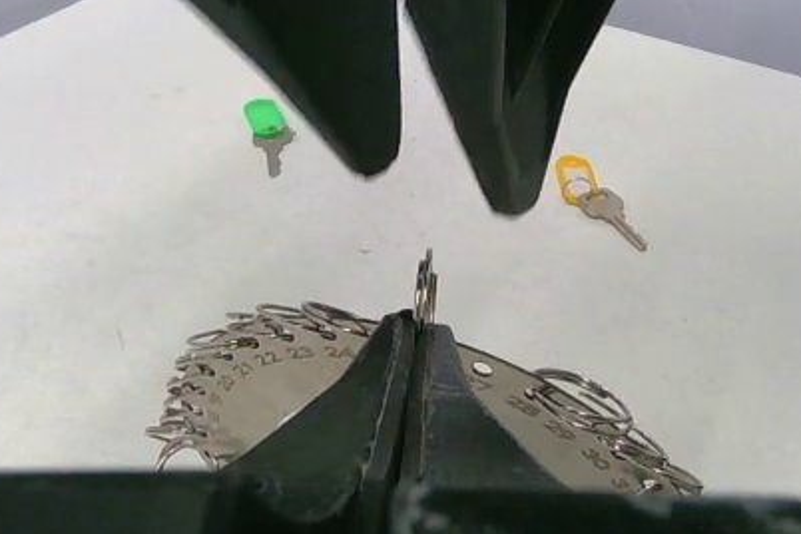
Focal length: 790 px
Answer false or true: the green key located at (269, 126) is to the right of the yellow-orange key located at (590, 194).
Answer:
false
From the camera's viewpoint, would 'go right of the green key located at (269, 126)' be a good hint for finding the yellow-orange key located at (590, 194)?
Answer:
yes
